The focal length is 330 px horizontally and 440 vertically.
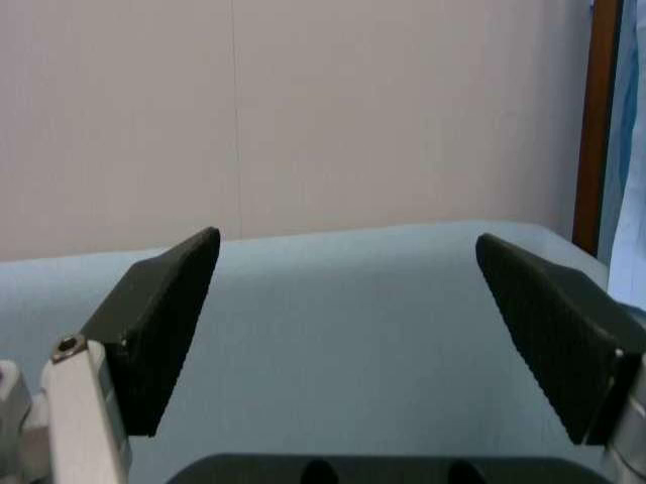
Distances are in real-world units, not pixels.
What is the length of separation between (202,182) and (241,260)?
0.442 feet

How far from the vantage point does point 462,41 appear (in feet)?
2.26

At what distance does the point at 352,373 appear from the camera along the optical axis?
0.56m

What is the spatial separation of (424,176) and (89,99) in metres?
0.62

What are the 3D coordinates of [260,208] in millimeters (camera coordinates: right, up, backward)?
(-107, 50, -602)

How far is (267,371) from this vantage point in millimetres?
513

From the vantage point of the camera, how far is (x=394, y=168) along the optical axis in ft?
2.20

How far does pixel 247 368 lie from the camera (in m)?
0.51

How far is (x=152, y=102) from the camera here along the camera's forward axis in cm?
51.9

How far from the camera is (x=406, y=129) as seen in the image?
2.194 feet

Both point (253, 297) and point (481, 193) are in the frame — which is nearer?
point (253, 297)

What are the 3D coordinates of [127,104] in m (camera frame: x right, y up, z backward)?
(-0.301, 0.166, -0.514)

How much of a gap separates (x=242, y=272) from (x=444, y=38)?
1.770 feet

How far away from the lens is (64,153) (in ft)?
1.75

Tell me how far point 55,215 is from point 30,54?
0.20m

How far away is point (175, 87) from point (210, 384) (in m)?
0.35

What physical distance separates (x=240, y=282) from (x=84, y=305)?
21.6cm

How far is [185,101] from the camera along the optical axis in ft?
1.75

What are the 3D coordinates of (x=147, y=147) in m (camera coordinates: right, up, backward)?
(-0.276, 0.117, -0.526)
